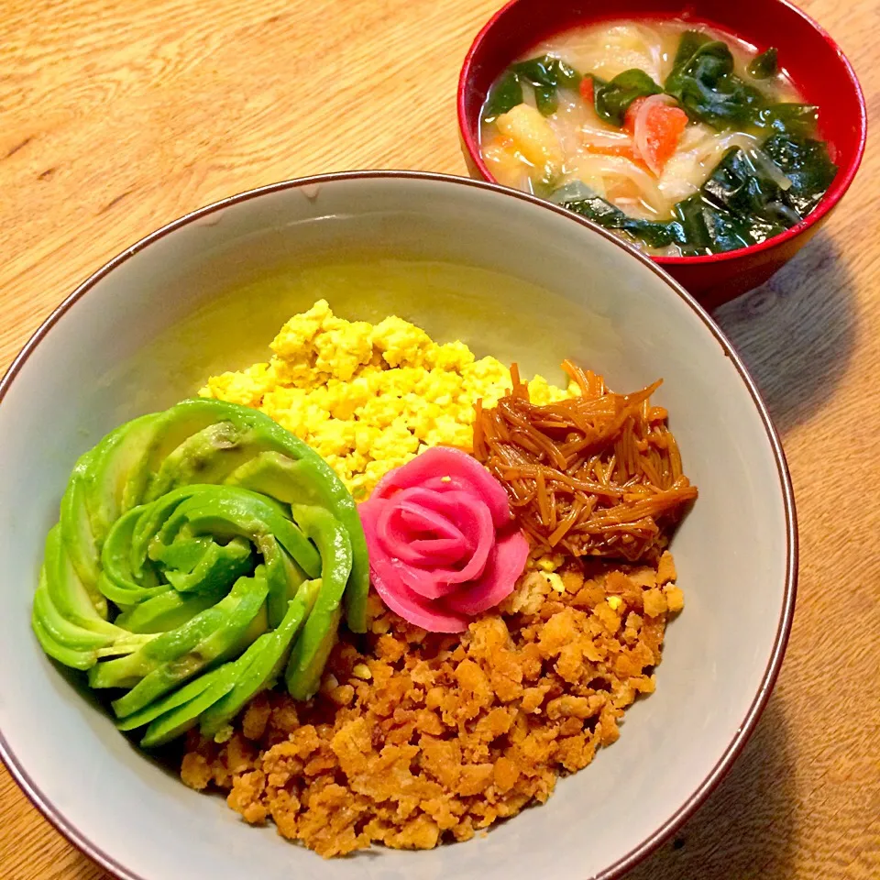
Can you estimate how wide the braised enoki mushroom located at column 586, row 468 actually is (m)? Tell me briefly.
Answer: About 0.053 metres, judging by the image.
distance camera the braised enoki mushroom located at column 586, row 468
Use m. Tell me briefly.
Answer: 0.291 metres or so.
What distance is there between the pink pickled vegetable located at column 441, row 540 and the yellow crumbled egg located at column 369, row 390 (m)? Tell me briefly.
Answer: Just about 0.047 metres.
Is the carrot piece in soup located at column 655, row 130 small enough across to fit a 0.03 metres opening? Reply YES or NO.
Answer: YES
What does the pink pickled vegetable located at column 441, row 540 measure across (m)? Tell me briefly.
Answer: Something like 0.041 metres.
